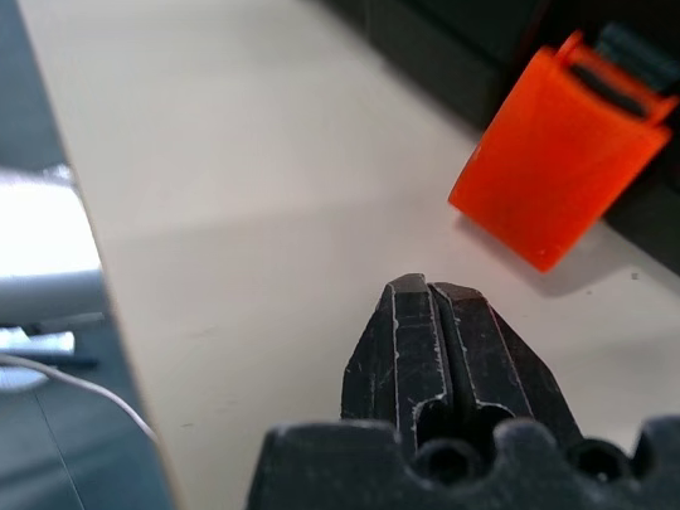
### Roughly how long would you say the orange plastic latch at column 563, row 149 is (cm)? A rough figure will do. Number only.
4

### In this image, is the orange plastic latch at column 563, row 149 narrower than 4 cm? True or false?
true

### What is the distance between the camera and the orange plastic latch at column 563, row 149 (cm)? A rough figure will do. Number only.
9

